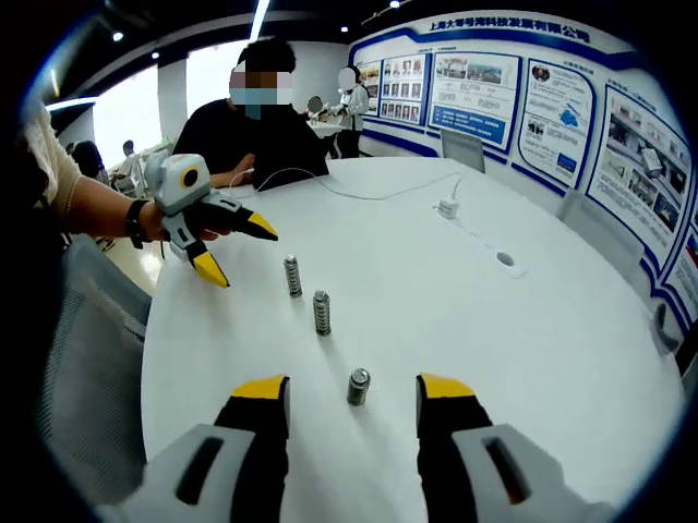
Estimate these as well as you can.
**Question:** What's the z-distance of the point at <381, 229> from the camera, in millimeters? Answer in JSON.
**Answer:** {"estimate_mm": 418}

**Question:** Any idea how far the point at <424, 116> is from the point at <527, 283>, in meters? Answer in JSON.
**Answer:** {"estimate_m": 2.848}

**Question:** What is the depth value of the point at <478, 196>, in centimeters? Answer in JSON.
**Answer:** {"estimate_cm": 62.4}

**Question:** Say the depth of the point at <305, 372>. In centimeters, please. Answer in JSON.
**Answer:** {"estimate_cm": 20.6}

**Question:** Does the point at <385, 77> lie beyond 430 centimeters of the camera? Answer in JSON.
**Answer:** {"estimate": false}

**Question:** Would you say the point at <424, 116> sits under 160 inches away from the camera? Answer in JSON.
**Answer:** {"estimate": true}

